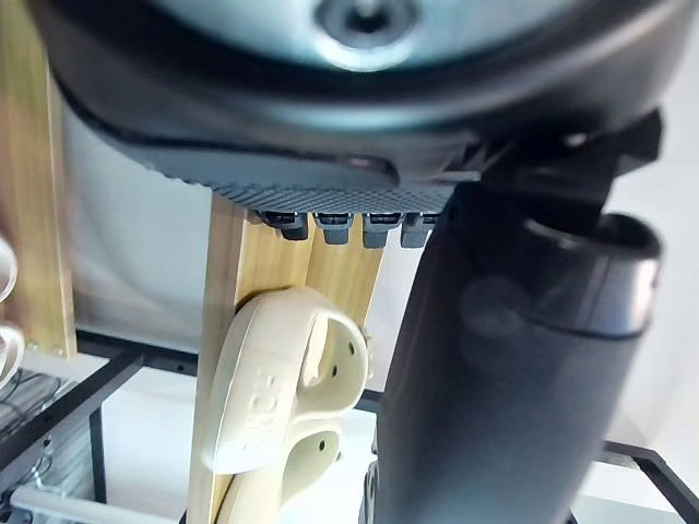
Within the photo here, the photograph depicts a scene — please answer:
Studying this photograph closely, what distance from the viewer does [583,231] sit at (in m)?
0.046

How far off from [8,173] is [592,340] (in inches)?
18.51

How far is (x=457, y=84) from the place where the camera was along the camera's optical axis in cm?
4.3

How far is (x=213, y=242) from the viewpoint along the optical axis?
12.2cm

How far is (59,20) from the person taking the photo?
3.7 centimetres

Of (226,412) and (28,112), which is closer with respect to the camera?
(226,412)

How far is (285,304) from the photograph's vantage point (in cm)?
15.9

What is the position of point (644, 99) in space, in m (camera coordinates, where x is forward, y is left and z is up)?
(0.047, -0.041, 0.026)

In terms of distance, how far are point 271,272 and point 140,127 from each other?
0.126 m

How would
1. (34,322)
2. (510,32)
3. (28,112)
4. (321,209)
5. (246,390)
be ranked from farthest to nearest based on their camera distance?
1. (34,322)
2. (28,112)
3. (246,390)
4. (321,209)
5. (510,32)

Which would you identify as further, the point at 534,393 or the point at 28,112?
the point at 28,112

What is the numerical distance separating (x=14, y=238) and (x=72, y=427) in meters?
0.206

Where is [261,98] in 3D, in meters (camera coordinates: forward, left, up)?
(0.045, 0.014, 0.025)

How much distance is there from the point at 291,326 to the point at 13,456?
326 mm

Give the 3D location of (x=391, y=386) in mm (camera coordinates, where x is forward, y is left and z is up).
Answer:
(72, -6, -24)

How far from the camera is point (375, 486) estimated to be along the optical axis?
3.03 inches

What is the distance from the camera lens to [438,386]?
5.6cm

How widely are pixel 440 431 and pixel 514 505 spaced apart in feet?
0.070

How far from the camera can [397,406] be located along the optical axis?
0.221 feet

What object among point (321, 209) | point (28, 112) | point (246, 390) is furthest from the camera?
point (28, 112)

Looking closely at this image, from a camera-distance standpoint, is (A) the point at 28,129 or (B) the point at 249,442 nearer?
(B) the point at 249,442

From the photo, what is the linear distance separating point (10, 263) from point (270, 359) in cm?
38.1

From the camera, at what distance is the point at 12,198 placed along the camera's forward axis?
31.5 centimetres
